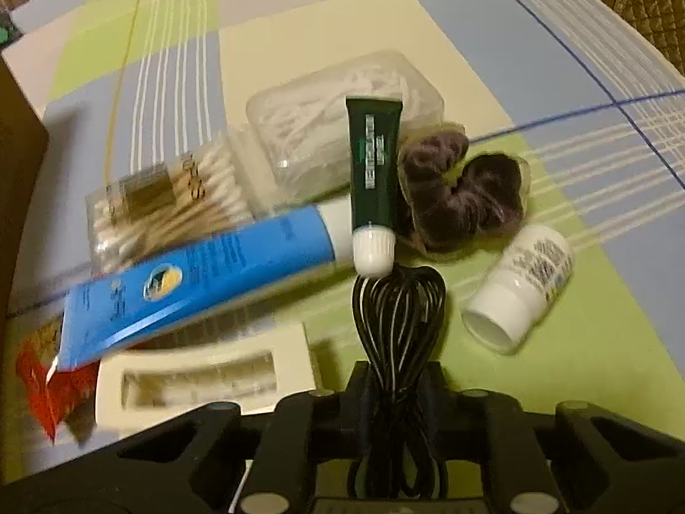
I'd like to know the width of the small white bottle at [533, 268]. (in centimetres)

The small white bottle at [533, 268]: about 2.5cm.

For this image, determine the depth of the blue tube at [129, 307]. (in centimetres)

Roughly 14.9cm from the viewpoint.

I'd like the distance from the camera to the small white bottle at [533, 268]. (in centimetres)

Close to 15.8cm.

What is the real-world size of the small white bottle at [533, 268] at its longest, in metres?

It's 0.050m long.

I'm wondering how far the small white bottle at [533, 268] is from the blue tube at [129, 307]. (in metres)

I'd say 0.149m.

